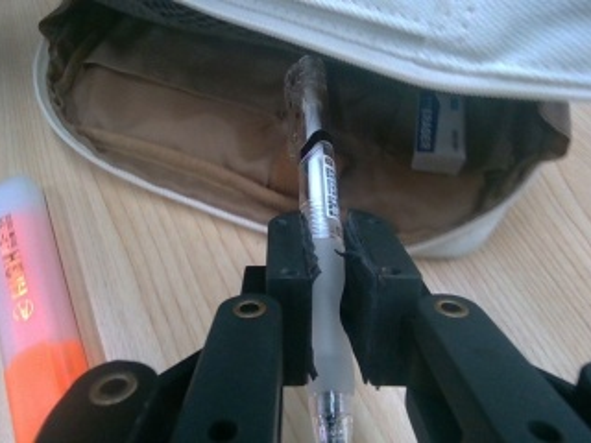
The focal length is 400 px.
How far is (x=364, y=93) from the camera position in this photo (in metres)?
0.169

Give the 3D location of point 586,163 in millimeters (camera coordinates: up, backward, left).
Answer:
(23, -159, -115)

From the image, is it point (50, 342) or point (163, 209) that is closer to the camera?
point (50, 342)

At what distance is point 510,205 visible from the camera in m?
0.154

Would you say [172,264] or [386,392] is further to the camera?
[172,264]

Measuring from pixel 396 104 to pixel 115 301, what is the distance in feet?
0.449

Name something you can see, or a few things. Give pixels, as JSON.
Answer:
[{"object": "clear pen", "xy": [318, 198]}]

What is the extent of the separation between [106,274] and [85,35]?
125 millimetres

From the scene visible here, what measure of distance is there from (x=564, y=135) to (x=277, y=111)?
0.107 m

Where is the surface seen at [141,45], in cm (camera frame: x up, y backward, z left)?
(8.7, -19.6, 7.6)

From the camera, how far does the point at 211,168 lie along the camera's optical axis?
6.49 inches

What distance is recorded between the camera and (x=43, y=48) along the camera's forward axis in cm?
18.9

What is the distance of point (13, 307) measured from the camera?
0.139 metres

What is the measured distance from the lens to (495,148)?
15.0 centimetres

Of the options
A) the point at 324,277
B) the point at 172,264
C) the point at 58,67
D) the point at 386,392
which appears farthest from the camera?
the point at 58,67

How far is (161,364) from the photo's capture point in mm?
139

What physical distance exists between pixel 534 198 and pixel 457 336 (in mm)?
118

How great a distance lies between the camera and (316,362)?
8.7 cm
